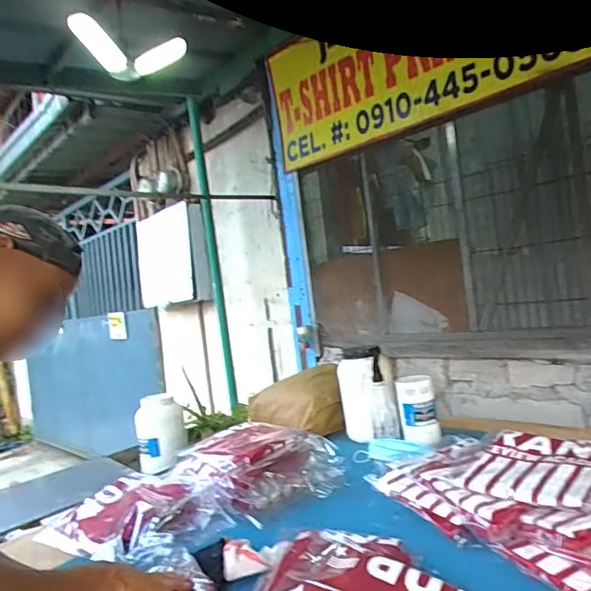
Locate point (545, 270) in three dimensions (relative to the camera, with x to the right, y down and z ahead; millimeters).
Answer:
(773, -78, 1424)

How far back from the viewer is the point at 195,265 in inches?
105.30

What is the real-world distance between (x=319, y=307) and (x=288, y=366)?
1.411 ft

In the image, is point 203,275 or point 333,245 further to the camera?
point 203,275

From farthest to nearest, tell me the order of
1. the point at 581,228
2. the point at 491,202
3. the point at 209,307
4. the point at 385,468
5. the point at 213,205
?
the point at 209,307
the point at 213,205
the point at 491,202
the point at 581,228
the point at 385,468

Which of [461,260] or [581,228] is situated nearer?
[581,228]

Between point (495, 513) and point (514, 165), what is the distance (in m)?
1.150

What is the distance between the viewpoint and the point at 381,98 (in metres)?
1.699

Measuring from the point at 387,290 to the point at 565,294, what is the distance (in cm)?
62.8

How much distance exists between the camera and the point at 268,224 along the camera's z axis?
2.362m

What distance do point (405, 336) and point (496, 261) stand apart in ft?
1.365

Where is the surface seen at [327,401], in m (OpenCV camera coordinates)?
(0.097, 0.320, 1.400)

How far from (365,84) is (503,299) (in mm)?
951

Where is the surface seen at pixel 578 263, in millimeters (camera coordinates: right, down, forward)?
(836, -95, 1359)

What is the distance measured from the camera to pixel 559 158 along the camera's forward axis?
1383 mm

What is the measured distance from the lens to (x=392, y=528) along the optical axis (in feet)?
2.655

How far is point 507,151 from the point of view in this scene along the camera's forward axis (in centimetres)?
148.7

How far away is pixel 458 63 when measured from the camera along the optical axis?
1.492 meters

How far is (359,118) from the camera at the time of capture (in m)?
1.789

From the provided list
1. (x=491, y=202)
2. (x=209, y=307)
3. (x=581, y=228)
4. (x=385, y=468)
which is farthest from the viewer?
(x=209, y=307)

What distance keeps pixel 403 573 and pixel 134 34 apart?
5.232 ft

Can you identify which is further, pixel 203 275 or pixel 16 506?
pixel 203 275

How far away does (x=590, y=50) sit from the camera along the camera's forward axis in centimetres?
126.1
